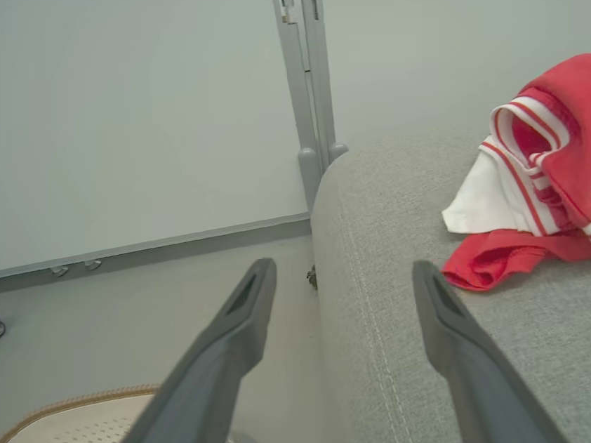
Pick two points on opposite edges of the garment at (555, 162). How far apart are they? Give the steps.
Physical size: about 12.6 cm
Edge pixels: (543, 74), (570, 260)
Size in the image = sqrt((570 - 543)^2 + (260 - 74)^2) = 188 px
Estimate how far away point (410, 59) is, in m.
0.646
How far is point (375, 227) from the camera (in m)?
0.320
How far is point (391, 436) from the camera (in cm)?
20.4
